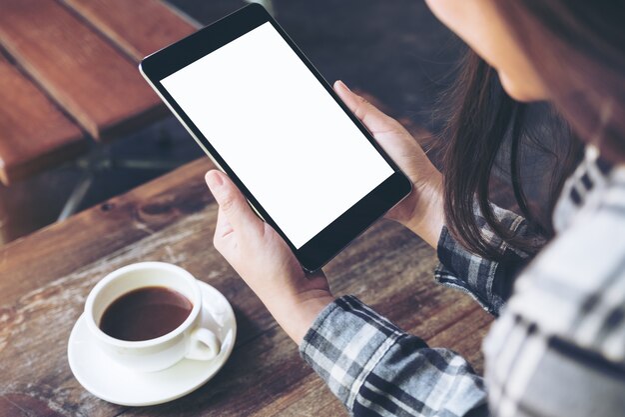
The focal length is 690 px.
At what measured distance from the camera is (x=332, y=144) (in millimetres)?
808

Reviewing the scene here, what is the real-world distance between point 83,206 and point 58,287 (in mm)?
1007

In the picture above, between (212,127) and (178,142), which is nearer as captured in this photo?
(212,127)

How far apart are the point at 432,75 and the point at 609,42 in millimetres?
1956

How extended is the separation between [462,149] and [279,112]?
0.70 ft

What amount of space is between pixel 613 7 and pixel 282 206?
421 mm

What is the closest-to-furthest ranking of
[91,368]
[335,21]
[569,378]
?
[569,378]
[91,368]
[335,21]

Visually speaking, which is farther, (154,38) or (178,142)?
(178,142)

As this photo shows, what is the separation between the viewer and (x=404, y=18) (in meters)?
2.58

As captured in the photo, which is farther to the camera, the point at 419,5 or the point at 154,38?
the point at 419,5

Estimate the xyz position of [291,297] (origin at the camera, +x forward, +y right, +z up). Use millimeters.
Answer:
(718, -22, -92)

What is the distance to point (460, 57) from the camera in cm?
87

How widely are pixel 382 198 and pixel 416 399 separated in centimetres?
26

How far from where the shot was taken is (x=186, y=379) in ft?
2.29

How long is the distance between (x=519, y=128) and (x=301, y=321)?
1.07 ft

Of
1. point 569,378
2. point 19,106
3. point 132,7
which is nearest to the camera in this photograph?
point 569,378

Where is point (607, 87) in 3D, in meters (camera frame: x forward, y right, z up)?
(0.39, 0.17, 0.07)

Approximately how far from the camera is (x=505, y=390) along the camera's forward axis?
44 cm

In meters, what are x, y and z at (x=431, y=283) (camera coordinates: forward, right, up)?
(0.83, 0.14, -0.09)

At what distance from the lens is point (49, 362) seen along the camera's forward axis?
732 millimetres

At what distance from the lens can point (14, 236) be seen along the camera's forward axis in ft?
5.47

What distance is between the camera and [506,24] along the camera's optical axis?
45cm

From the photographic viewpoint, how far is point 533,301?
1.33 feet
